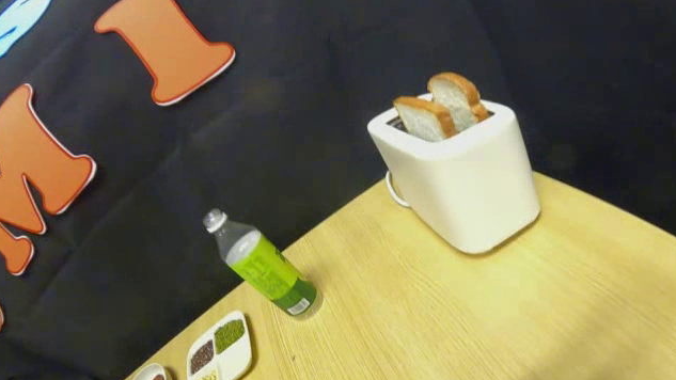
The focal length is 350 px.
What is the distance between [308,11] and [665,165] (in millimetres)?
724

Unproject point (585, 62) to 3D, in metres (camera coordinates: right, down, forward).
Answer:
(0.430, -0.305, 0.474)

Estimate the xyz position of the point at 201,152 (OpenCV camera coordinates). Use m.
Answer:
(-0.242, -0.086, 0.576)

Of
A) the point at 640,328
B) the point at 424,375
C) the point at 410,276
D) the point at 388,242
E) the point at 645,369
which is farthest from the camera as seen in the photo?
the point at 388,242

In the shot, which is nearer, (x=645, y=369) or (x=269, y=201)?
(x=645, y=369)

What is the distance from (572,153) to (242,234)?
2.205 ft

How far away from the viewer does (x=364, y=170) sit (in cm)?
68.4

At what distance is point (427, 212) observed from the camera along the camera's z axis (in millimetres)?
415

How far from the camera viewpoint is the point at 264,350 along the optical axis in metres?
0.434

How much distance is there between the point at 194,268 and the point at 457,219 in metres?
0.533

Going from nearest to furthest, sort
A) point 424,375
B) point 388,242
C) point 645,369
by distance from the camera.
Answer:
point 645,369 < point 424,375 < point 388,242

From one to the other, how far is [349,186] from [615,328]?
54.8 centimetres

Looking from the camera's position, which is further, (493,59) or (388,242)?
(493,59)

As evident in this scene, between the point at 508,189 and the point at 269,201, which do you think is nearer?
the point at 508,189

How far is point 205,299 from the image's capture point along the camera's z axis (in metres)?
0.672

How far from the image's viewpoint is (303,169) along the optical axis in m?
0.646

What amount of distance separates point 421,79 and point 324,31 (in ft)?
0.720

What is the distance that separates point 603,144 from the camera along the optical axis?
53.5 centimetres

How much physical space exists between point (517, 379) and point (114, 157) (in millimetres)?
683

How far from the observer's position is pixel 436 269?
1.287 ft

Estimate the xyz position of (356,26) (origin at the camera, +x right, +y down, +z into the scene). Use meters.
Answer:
(0.021, -0.354, 0.576)

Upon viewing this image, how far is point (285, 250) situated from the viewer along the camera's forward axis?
2.102 feet

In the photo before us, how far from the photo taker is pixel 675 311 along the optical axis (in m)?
0.173
